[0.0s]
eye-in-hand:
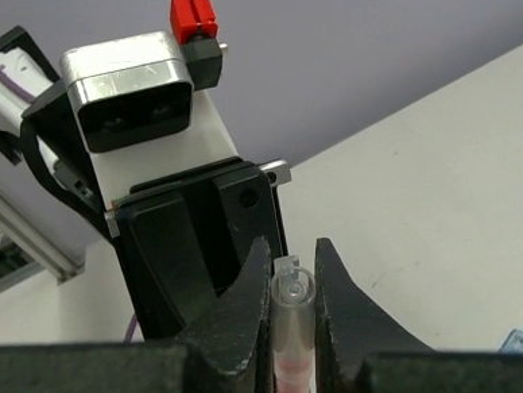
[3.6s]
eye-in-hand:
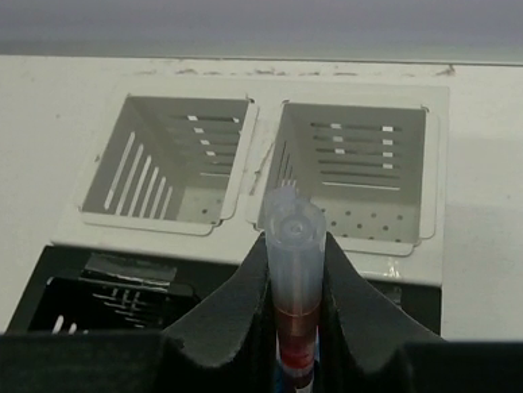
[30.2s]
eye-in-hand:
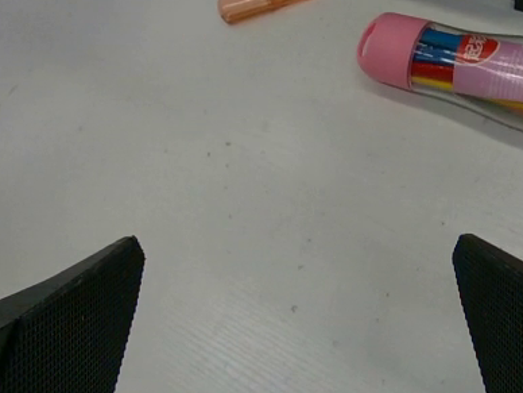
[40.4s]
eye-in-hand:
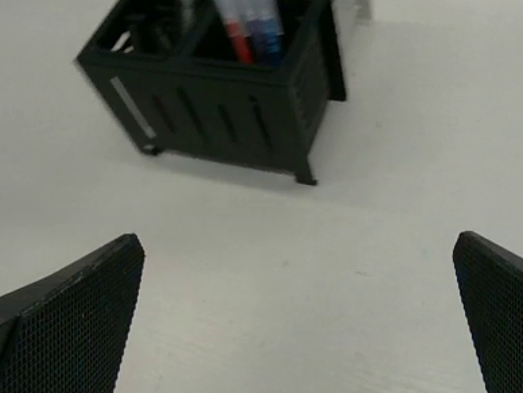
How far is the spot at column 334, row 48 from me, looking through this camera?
44.9 cm
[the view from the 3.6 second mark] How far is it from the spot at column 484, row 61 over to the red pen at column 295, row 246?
40.4 cm
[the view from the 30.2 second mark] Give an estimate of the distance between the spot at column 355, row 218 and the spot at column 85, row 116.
23.9 cm
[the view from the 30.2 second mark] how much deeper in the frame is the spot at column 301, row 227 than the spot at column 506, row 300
22.3 cm
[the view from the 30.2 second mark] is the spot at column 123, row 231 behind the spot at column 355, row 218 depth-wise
yes
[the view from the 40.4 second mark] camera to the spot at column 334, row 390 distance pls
37.6 cm
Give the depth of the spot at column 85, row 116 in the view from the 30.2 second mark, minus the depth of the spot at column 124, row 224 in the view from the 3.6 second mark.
17.0 cm
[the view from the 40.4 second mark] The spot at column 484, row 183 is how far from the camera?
43.1 cm
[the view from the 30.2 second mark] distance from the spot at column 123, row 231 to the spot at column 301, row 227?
13.3 cm
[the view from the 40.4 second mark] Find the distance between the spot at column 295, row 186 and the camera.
47.4 cm
